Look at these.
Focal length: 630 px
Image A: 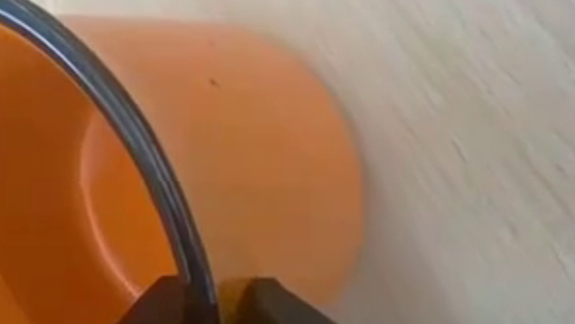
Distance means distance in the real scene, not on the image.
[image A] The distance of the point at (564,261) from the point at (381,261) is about 0.041 metres.
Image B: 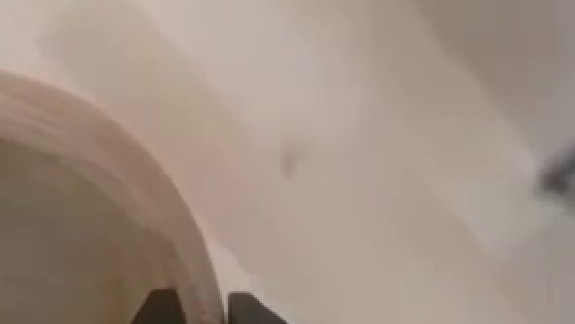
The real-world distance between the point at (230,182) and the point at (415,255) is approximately 0.099 metres.
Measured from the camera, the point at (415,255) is 0.325 metres away.
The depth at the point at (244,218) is 0.312 metres.
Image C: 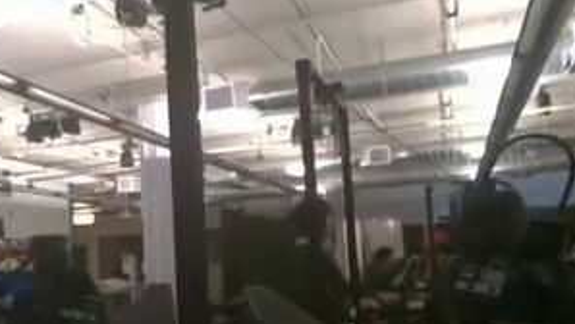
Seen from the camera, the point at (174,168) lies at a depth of 0.846 metres.
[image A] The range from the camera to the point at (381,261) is 0.172 metres.
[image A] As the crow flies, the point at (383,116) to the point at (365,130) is 0.005 metres.
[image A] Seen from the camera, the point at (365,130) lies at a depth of 0.169 metres.
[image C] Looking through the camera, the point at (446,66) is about 4.906 metres away.
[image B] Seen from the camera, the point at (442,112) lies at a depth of 0.318 metres.
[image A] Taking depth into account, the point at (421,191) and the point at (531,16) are 0.045 metres apart.
